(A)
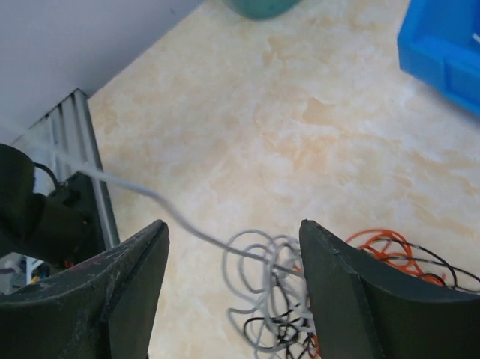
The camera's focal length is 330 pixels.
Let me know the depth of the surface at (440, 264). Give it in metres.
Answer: 0.204 metres
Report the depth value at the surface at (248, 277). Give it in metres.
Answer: 0.262 metres
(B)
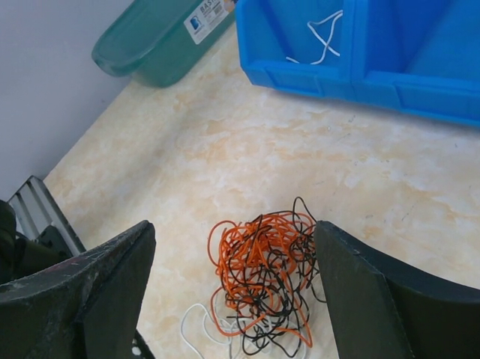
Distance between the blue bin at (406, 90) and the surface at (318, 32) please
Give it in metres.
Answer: 0.200 metres
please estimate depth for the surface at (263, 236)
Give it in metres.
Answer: 0.270 metres
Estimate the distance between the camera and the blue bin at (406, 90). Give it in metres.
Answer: 0.267 metres
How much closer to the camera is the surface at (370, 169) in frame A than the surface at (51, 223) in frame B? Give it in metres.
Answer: 0.276 metres
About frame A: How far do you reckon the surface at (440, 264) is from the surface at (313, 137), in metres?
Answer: 0.145 metres
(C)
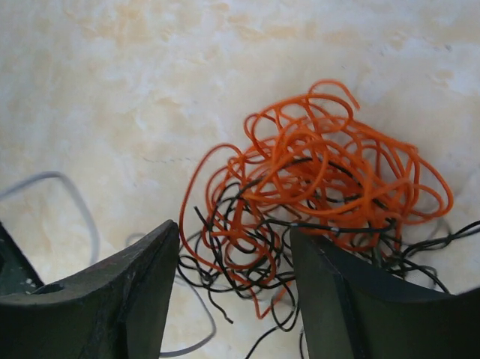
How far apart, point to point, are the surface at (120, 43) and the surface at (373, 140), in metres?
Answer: 0.198 metres
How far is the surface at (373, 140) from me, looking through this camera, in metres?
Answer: 0.156 metres
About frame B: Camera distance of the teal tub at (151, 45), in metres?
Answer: 0.501 metres
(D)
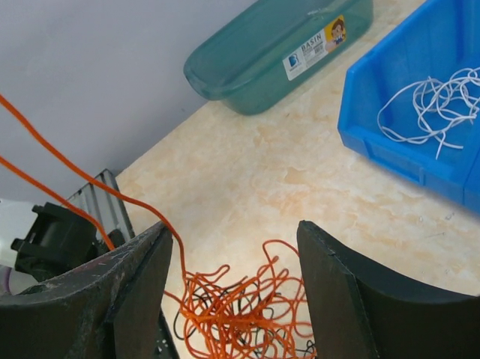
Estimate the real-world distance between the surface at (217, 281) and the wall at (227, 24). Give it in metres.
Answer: 0.535 metres
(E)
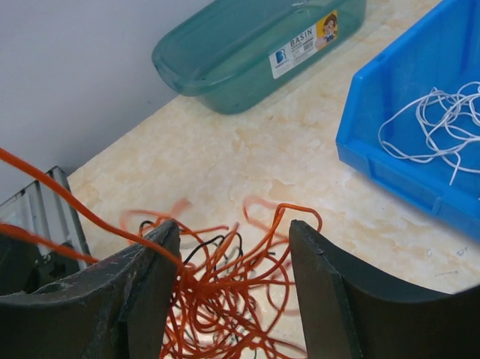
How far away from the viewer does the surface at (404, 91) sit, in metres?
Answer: 0.335 metres
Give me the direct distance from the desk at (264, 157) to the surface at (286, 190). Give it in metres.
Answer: 0.067 metres
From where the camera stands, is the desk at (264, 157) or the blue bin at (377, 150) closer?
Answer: the blue bin
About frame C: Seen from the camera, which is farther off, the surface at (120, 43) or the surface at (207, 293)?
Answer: the surface at (120, 43)
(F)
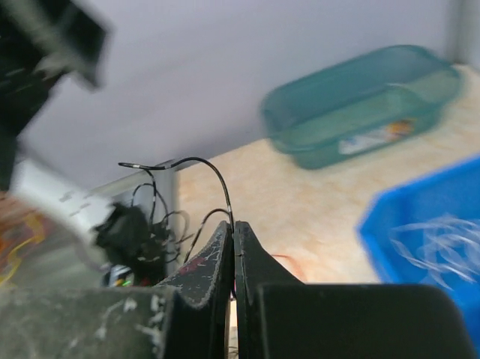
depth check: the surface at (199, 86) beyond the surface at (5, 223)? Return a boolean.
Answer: false
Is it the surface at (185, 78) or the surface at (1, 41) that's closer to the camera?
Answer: the surface at (1, 41)
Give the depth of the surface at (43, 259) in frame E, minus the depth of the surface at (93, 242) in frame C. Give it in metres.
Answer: 0.197 metres
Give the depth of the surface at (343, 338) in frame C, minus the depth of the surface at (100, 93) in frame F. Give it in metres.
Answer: -0.635 metres
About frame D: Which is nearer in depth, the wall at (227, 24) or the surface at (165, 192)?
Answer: the surface at (165, 192)
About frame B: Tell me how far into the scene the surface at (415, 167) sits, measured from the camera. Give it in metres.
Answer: 0.280 metres
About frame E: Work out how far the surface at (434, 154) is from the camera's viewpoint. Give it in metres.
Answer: 0.336 metres
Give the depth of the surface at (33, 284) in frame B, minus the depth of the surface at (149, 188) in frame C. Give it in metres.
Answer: -0.144 metres
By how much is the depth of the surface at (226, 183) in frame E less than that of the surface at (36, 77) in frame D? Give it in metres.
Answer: 0.148 metres
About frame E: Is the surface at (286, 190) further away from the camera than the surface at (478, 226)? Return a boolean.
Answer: true
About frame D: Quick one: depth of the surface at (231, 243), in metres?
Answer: 0.423 metres
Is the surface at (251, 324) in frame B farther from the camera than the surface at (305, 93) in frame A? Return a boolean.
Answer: false
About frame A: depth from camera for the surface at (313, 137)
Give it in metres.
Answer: 0.296 metres
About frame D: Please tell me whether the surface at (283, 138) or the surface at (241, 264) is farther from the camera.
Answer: the surface at (283, 138)
